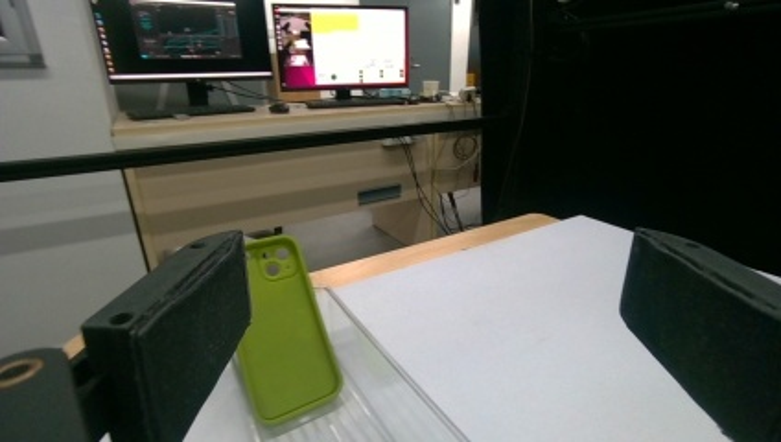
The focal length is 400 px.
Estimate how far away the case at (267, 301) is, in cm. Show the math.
True size ~ 15.4 cm
Edge pixels: (247, 240), (303, 413)
Size in the image = sqrt((303 - 247)**2 + (413 - 240)**2) = 182 px
Depth = focal length * true size / size in the image = 400 * 15.4 / 182 = 33.8 cm
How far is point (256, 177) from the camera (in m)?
1.47
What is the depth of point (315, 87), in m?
1.83
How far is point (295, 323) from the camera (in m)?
0.35
